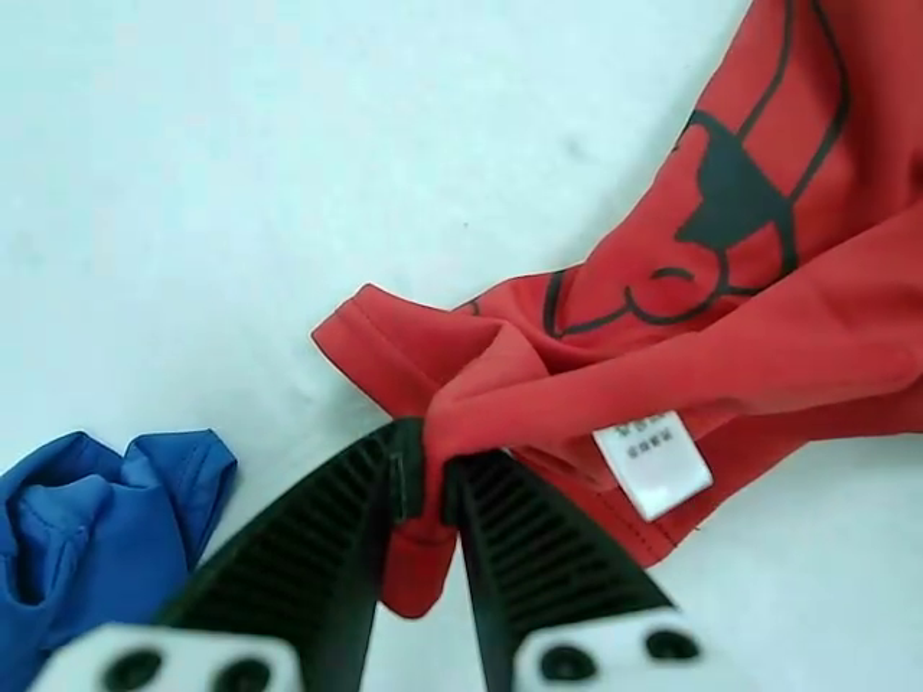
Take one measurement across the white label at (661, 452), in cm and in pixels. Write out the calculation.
Real size ≈ 1.9 cm
Opposite edges: (617, 479), (689, 436)
Apparent size = √((689 - 617)² + (479 - 436)²) = 84 px
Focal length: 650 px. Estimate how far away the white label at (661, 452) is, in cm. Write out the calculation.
Depth = focal length · real size / apparent size = 650 · 1.9 / 84 = 14.7 cm
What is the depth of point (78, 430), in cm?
26.0
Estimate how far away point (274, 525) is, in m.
0.100
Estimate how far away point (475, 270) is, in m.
0.222
